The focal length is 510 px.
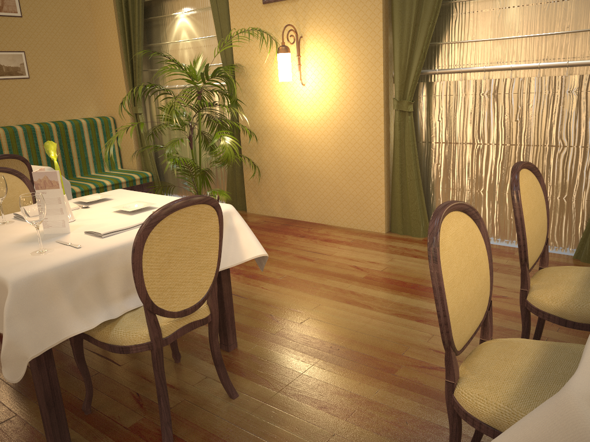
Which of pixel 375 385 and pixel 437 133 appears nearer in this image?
pixel 375 385

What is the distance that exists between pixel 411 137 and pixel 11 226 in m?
2.95

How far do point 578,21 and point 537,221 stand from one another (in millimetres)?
2012

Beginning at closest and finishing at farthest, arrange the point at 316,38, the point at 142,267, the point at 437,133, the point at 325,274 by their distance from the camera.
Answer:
the point at 142,267, the point at 325,274, the point at 437,133, the point at 316,38

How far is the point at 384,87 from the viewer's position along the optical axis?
13.5 feet

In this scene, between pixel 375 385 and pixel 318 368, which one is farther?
pixel 318 368

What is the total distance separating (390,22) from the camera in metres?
4.08

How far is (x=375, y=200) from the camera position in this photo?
14.5 ft

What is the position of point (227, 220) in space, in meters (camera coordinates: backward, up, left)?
(-2.45, 0.00, 0.32)

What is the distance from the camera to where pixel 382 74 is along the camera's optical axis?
161 inches

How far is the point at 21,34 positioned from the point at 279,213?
3530 mm

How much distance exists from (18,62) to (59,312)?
491 centimetres

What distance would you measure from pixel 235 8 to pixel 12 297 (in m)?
3.91

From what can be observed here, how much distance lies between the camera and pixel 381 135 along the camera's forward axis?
13.9 feet

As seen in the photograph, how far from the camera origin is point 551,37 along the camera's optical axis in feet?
11.5

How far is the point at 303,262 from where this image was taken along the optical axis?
387cm

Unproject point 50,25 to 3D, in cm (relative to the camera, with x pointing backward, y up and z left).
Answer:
(-590, 226, 282)

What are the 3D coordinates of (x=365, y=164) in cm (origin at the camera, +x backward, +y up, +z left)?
(-440, 49, -61)

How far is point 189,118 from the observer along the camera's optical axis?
4.90m

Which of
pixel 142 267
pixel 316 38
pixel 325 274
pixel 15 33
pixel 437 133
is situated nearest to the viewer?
pixel 142 267

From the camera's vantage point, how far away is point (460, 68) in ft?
12.7

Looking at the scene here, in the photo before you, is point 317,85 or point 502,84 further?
point 317,85

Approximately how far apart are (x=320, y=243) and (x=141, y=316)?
2.44 meters
